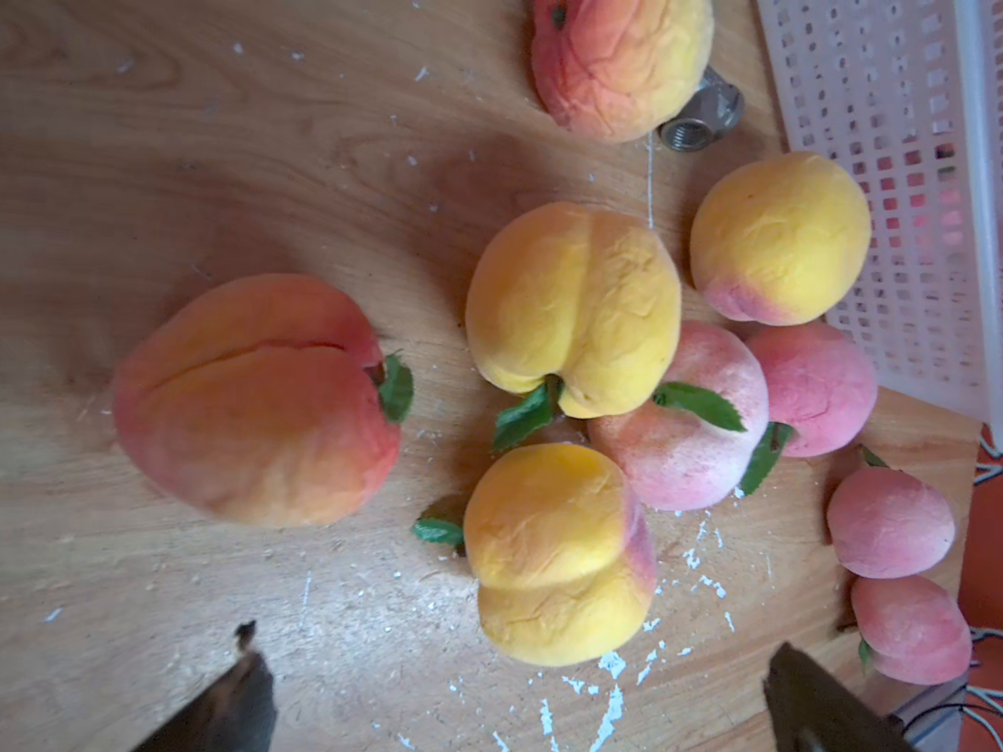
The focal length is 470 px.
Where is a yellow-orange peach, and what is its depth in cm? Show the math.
Location: (255, 427)
Endpoints: (222, 285), (281, 525)
Apparent span = √((281 − 222)² + (525 − 285)²) = 247 px
Physical span ≈ 6.1 cm
Distance from the camera = focal length × physical span ÷ apparent span = 470 × 6.1 ÷ 247 = 11.6 cm
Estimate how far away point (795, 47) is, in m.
0.263
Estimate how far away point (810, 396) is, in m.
0.247
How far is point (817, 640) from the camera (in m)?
0.393
